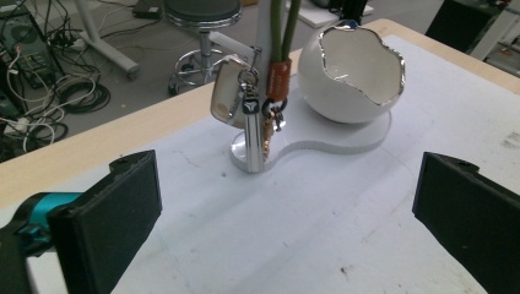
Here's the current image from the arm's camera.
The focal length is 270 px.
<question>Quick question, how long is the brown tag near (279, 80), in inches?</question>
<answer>around 1.3 in</answer>
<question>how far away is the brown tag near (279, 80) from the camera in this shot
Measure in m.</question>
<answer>It's roughly 0.222 m from the lens.</answer>
